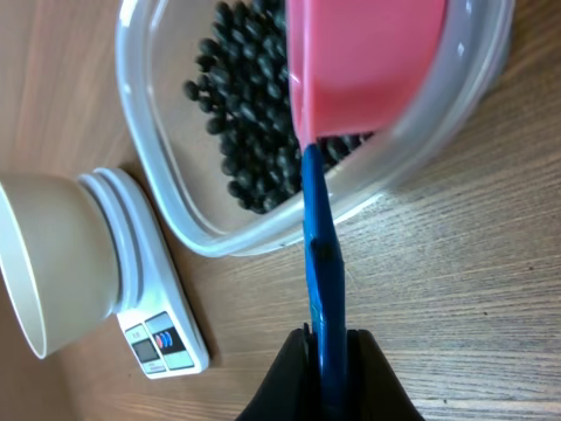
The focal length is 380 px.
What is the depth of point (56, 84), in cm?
47.3
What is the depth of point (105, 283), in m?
0.319
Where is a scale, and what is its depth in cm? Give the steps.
Position in the image: (153, 311)
Opposite edges: (98, 170), (178, 375)
Apparent span = √((178 − 98)² + (375 − 170)²) = 220 px
True span ≈ 20.8 cm
Distance from the camera = focal length × true span / apparent span = 380 × 20.8 / 220 = 35.9 cm
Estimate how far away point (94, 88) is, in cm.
39.3
